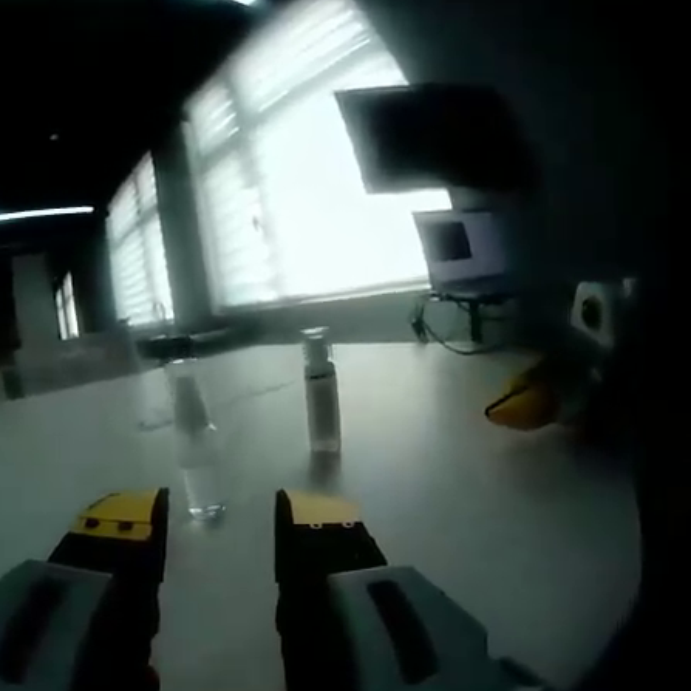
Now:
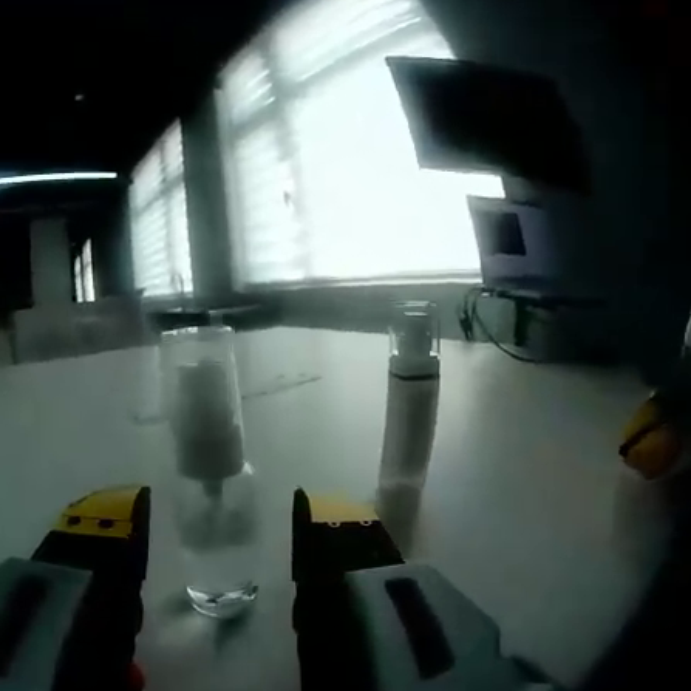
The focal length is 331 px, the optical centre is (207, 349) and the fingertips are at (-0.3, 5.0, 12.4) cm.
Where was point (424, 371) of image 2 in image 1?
[320, 372]
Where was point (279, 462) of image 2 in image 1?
[259, 461]
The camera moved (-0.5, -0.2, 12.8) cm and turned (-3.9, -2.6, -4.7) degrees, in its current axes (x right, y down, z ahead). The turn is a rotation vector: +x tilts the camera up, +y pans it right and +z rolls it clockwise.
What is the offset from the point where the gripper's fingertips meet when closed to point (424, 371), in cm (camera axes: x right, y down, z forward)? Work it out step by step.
In image 1: (320, 372)
Lens distortion: too large to triangulate
Depth by eye: about 15.6 cm
Right of the camera: about 12.1 cm
Down from the camera: about 1.2 cm
Offset = (right, down, depth) - fingertips = (12.1, 1.2, 15.6) - (-0.3, 5.0, 12.4) = (12.4, -3.8, 3.2) cm
Would closing now pinch that exact spot? no
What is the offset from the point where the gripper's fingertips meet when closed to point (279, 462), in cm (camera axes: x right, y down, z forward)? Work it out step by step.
In image 1: (259, 461)
Lens distortion: too large to triangulate
Depth by eye: about 24.7 cm
Right of the camera: about 5.7 cm
Down from the camera: about 9.0 cm
Offset = (right, down, depth) - fingertips = (5.7, 9.0, 24.7) - (-0.3, 5.0, 12.4) = (6.0, 4.0, 12.3) cm
Would closing now pinch that exact spot? no
